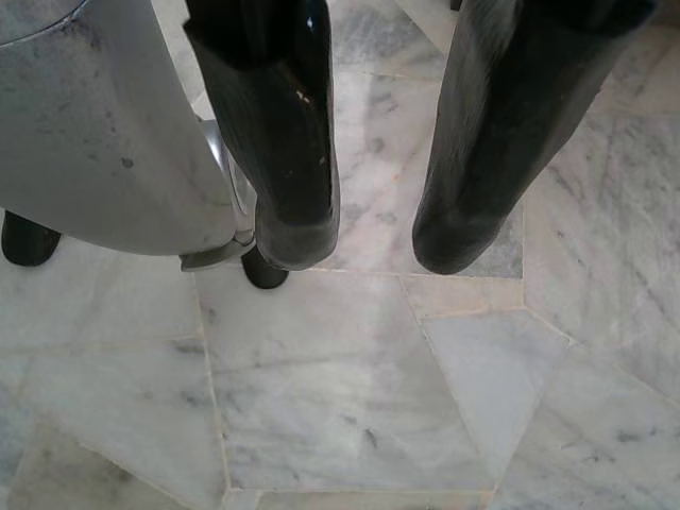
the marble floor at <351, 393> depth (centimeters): 60.8
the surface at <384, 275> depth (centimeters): 62.5
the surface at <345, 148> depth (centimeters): 63.4
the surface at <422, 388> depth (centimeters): 61.8
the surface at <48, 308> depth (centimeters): 57.1
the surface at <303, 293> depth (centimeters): 61.1
